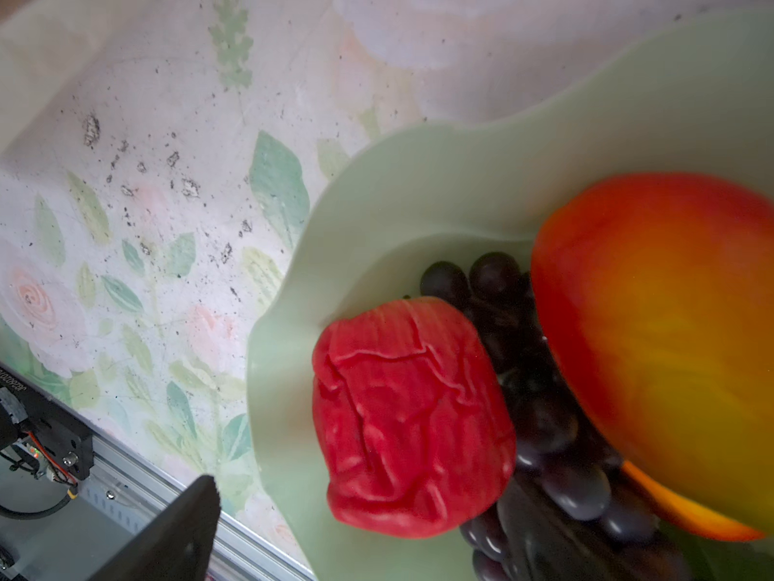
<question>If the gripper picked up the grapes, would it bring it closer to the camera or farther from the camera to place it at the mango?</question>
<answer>Closer.</answer>
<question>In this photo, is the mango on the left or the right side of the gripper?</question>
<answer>Right.</answer>
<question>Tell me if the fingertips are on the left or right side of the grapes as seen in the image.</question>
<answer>Left.</answer>
